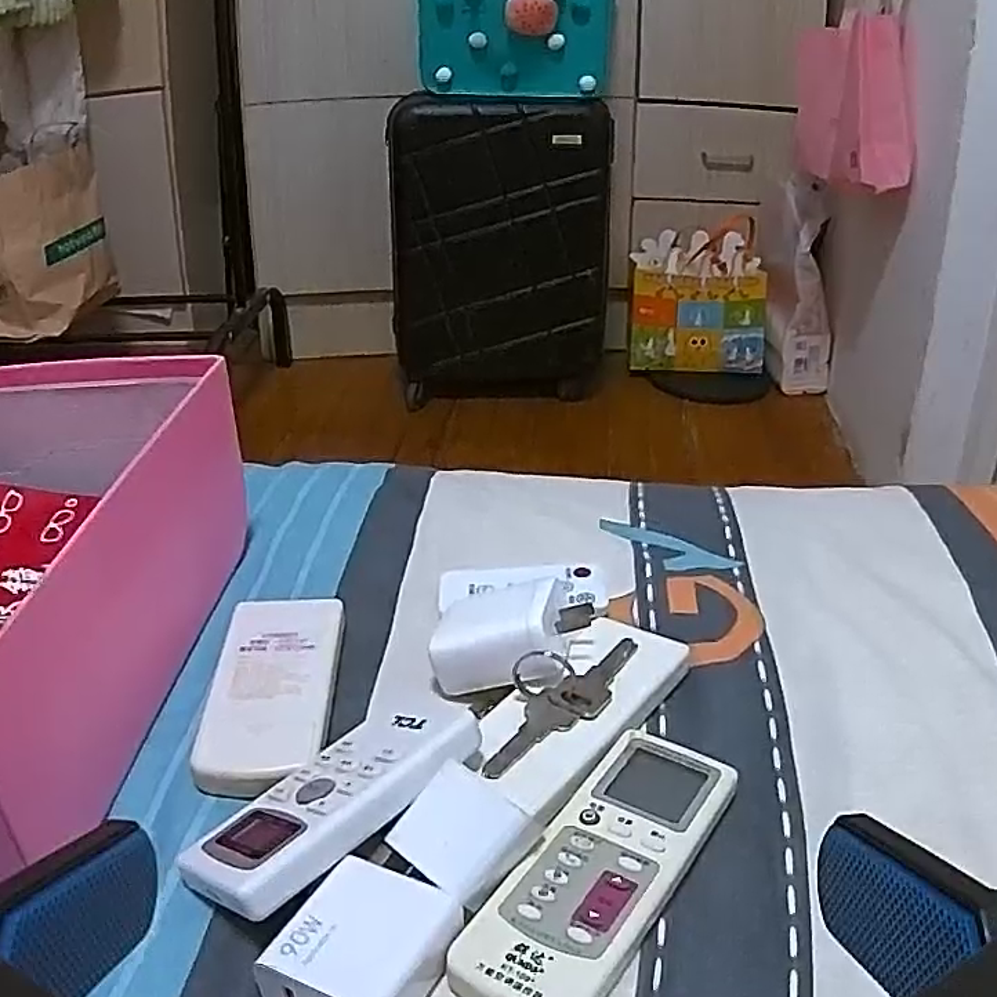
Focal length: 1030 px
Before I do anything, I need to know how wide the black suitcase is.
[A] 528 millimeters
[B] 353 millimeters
B
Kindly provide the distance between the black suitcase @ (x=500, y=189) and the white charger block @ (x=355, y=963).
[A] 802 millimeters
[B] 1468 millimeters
B
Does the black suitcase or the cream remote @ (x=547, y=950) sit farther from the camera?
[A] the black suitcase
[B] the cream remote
A
